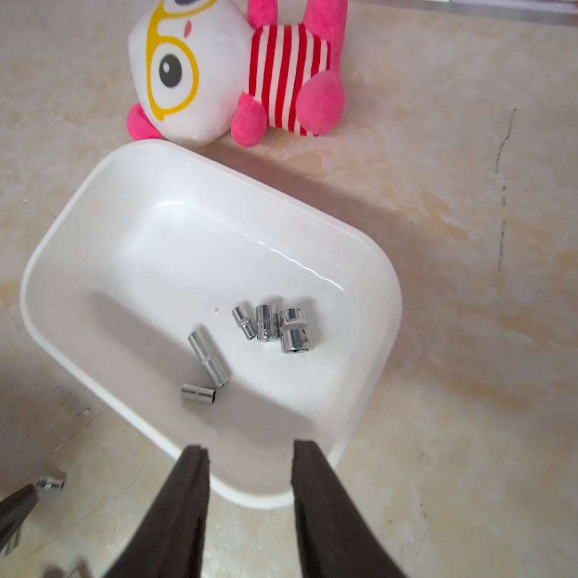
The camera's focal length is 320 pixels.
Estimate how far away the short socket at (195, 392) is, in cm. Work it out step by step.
True span ≈ 2.8 cm
Edge pixels: (181, 390), (215, 396)
Span in pixels = √((215 − 181)² + (396 − 390)²) = 35 px
Distance = focal length × true span / span in pixels = 320 × 2.8 / 35 = 25.6 cm
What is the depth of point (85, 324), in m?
0.273
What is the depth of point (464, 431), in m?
0.220
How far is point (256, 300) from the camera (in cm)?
26.7
